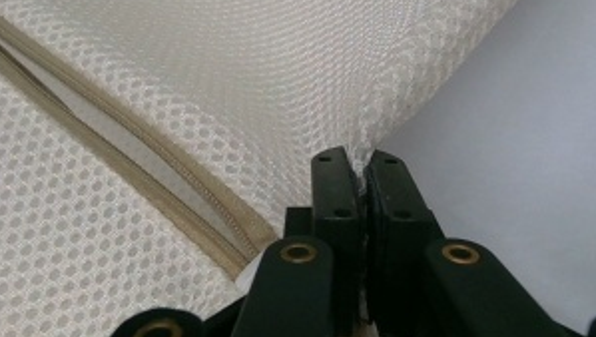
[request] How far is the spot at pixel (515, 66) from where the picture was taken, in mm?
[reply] around 161 mm
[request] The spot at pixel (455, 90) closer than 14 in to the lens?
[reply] yep
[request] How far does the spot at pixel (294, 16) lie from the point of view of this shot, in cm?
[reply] around 18.4 cm
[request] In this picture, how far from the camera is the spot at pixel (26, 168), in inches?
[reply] around 5.6 in
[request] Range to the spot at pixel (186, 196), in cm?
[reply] around 12.5 cm
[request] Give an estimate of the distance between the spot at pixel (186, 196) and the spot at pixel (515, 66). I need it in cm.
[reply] around 12.9 cm
